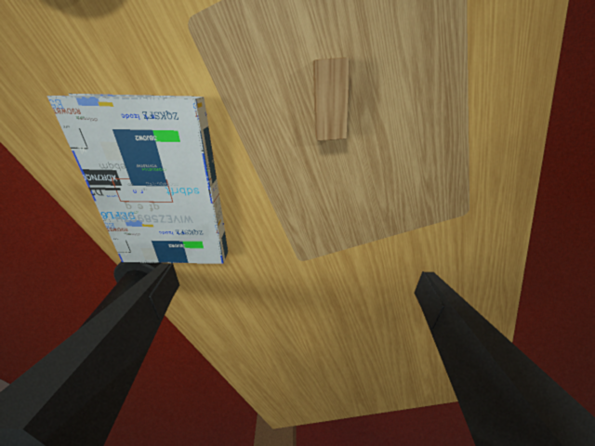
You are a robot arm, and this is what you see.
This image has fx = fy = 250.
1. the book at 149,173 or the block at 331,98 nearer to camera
block
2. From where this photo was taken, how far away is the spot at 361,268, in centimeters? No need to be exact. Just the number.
45
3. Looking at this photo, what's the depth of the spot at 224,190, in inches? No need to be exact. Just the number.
15
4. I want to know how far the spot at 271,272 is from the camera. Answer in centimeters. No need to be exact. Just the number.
46
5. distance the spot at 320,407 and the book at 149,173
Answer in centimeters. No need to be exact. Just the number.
78
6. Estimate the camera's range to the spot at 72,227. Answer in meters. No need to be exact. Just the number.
1.28
